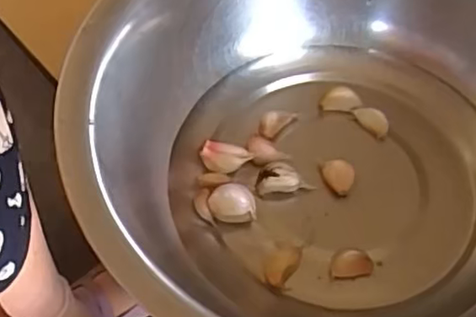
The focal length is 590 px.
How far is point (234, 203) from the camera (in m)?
0.321
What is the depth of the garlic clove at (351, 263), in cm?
32.2
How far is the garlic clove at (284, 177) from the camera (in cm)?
34.2
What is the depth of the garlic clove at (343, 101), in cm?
37.3
